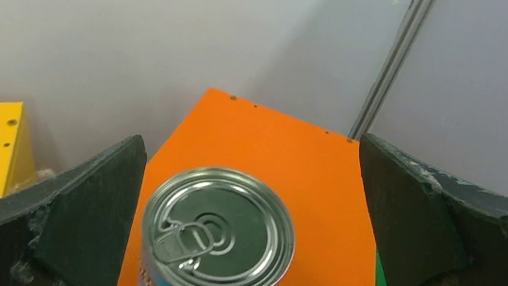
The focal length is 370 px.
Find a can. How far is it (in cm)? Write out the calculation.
Pixel: (218, 242)
Opposite edges: (141, 244), (294, 244)
Size in the image = 294 - 141 = 153 px
True size: about 8.3 cm
Distance = focal length * true size / size in the image = 370 * 8.3 / 153 = 20.1 cm
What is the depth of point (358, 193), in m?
0.407
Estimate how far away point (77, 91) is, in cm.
48.9
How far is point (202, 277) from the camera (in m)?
0.179
